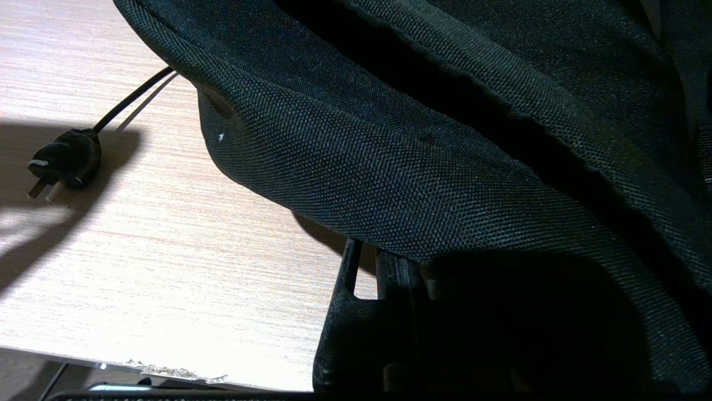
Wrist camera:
Query: Need the closer of the loose plug @ x=64, y=162 and the spot at x=20, y=356 to the camera.
Result: The spot at x=20, y=356
Query: the spot at x=77, y=177 or the spot at x=49, y=106 nearer to camera
Result: The spot at x=77, y=177
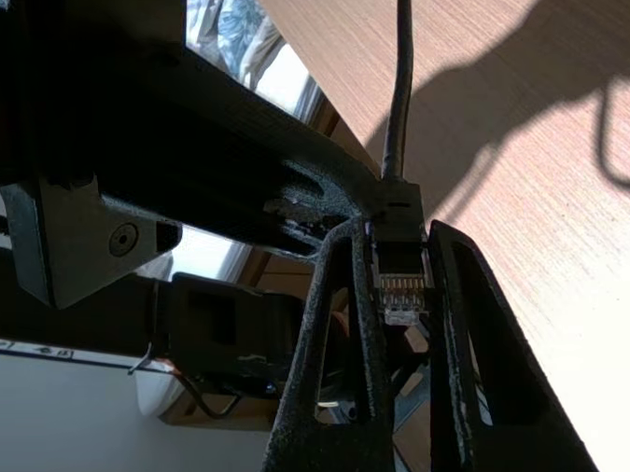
Query: Need the closer of the spot at x=387, y=45 and the spot at x=561, y=203 to the camera.
Result: The spot at x=561, y=203
Query: the spot at x=535, y=0 or the spot at x=600, y=332 nearer to camera
Result: The spot at x=600, y=332
